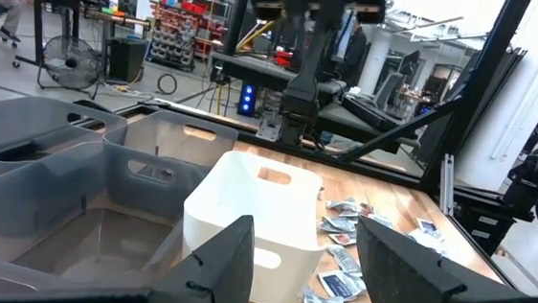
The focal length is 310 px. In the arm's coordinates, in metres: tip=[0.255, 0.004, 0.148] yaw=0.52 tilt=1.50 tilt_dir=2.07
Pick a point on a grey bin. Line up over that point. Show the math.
Grey bin: pixel (77, 224)
Going straight down, the gripper lands: below the image
Error right in the image ≈ -0.210 m
Error up in the image ≈ 0.219 m
Image right, in the arm's axes = (cos(yaw), sin(yaw)) = (cos(0.52), sin(0.52)) = (0.868, 0.497)
Image up, in the arm's axes = (-sin(yaw), cos(yaw)) = (-0.497, 0.868)
Move = error right × image right + error up × image up = -0.210 × (0.868, 0.497) + 0.219 × (-0.497, 0.868) = (-0.291, 0.086) m
Target = tip + move = (0.255, 0.004) + (-0.291, 0.086) = (-0.036, 0.090) m
Length of the move = √((-0.291)² + 0.086²) = 0.303 m
Already lined up (within 0.02 m)? 0.303 ≥ 0.02, so no
